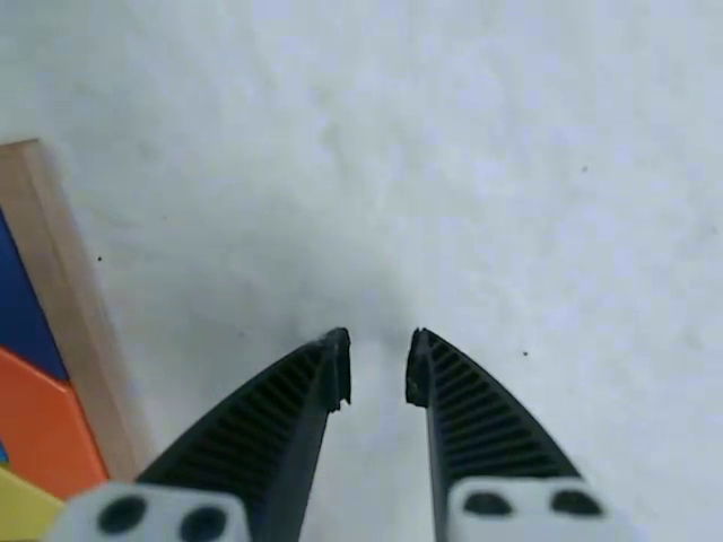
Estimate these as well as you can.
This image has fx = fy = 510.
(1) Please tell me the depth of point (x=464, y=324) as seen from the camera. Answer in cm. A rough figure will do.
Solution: 13 cm from the camera.
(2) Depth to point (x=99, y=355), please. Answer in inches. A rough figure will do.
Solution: Close to 5 in.
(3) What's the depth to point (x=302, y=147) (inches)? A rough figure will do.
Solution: Approximately 5 in.
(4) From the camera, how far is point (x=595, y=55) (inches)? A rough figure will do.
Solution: Maybe 4 in.
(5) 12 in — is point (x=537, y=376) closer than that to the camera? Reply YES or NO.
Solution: YES
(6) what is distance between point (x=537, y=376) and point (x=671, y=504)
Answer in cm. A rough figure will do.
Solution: That's roughly 6 cm.
